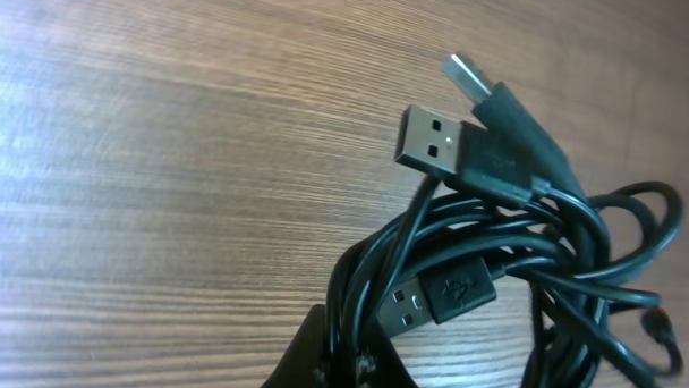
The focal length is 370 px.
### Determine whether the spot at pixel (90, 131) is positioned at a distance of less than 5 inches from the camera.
No.

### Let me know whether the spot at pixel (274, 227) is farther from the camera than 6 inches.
Yes.

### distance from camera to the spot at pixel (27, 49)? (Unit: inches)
7.6 inches.

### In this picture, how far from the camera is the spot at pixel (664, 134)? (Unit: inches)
14.9 inches.

